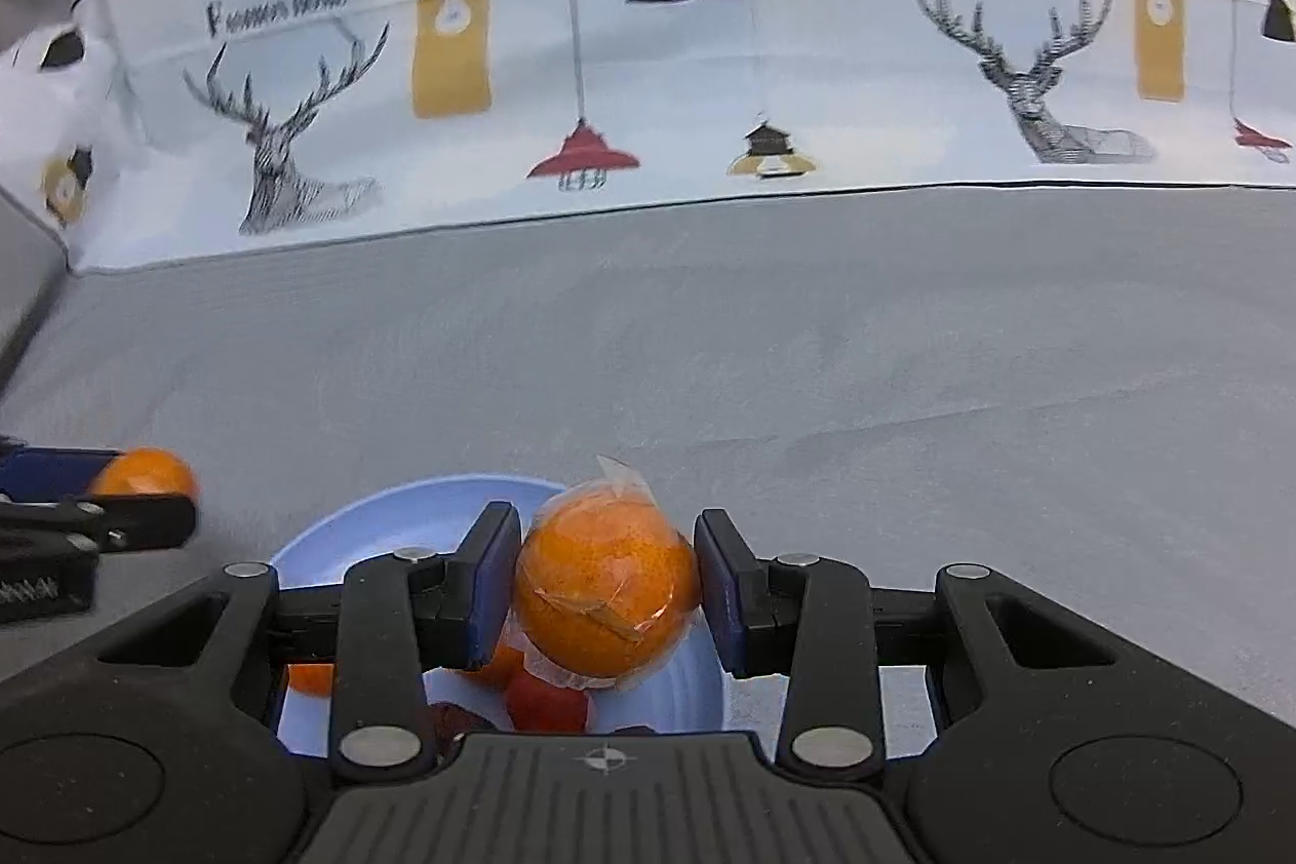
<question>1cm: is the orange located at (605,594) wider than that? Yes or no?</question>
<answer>Yes.</answer>
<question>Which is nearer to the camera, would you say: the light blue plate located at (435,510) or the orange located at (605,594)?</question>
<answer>The orange.</answer>
